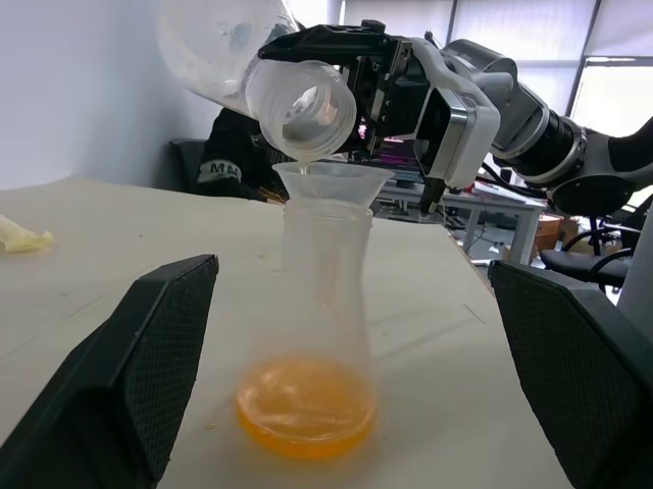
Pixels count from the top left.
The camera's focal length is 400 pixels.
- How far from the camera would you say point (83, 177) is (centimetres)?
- approx. 82.0 centimeters
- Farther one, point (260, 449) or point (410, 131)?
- point (410, 131)
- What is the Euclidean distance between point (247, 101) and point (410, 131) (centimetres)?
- approx. 10.3 centimeters
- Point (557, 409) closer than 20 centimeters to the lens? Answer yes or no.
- yes
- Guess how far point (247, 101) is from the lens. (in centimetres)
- approx. 25.2 centimeters
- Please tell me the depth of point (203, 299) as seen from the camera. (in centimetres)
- approx. 9.0 centimeters
